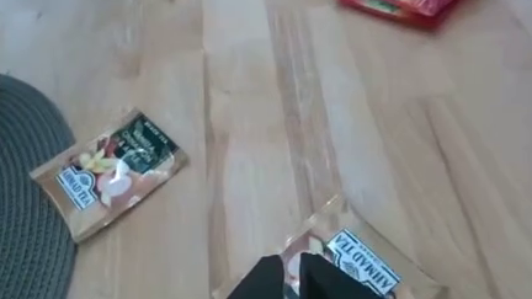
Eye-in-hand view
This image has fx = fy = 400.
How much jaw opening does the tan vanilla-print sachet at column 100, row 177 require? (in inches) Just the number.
2.9
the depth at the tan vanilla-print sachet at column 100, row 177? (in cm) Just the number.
22.6
